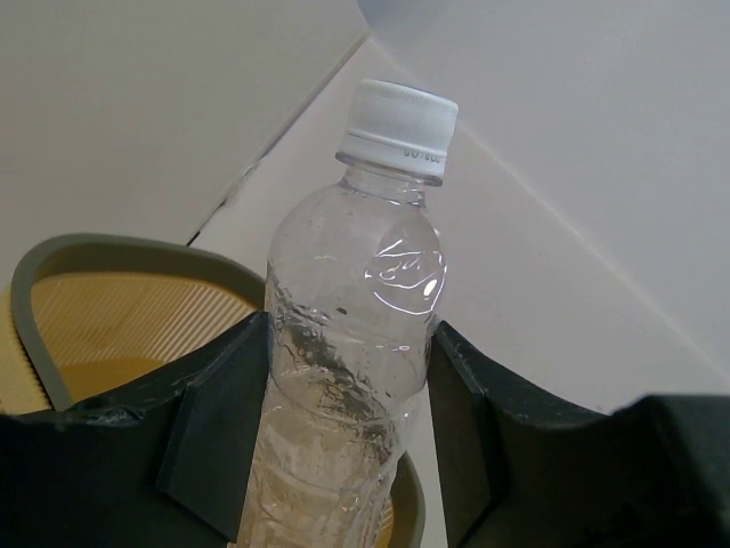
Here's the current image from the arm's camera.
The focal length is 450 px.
[request] With y measured downward from the top of the image, whose center has the higher y number, the white cap located at 399,125 or the white-capped bottle located at 356,276?
[reply] the white-capped bottle
[request] Scanning this photo from top to bottom, which do you reach first, the white-capped bottle located at 356,276 or the white cap located at 399,125?
[reply] the white cap
